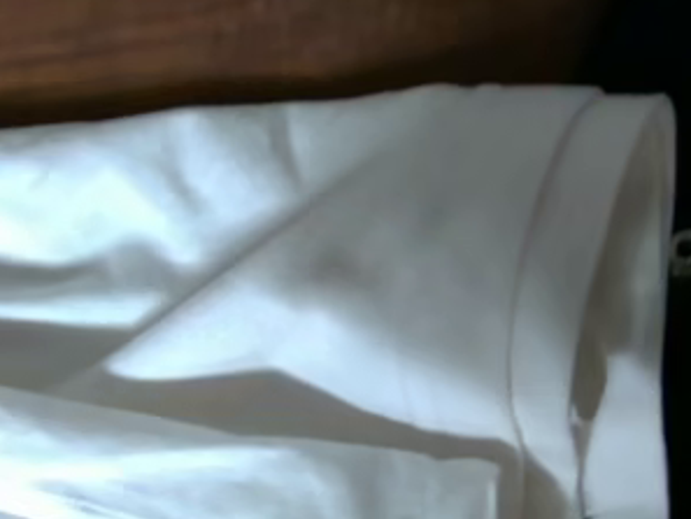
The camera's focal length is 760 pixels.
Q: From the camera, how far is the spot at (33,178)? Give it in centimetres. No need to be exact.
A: 17
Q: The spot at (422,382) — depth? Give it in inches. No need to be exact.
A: 6
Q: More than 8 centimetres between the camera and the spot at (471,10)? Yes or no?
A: Yes
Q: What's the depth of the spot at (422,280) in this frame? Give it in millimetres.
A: 142
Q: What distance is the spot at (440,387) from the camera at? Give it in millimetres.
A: 142
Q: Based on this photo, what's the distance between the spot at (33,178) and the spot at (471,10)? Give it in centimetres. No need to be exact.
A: 10
